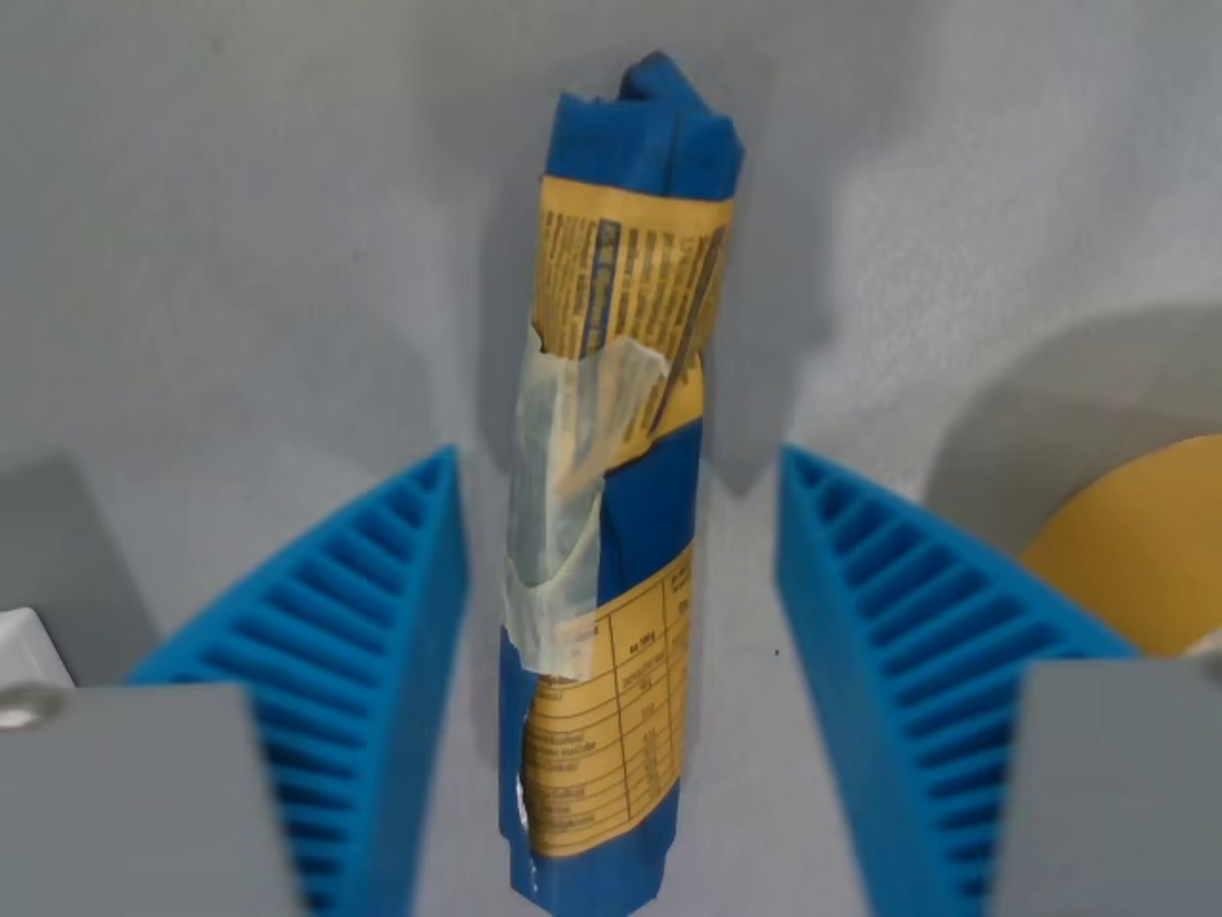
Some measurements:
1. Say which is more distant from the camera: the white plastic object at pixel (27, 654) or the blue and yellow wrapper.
The white plastic object.
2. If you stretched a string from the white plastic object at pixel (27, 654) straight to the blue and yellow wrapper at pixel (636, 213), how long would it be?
0.147 metres.
